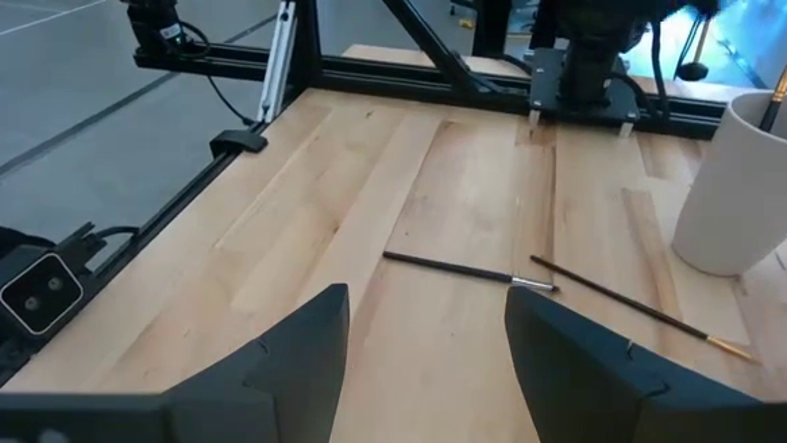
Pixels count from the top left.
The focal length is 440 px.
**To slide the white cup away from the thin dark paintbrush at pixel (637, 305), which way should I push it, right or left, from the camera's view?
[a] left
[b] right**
b

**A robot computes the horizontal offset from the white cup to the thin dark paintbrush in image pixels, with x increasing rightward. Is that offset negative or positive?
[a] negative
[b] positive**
a

